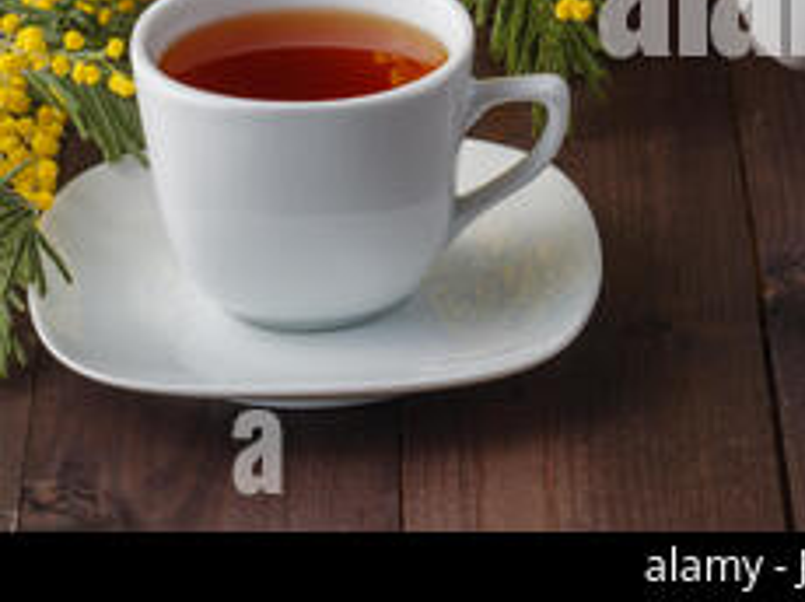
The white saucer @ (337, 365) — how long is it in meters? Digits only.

0.152

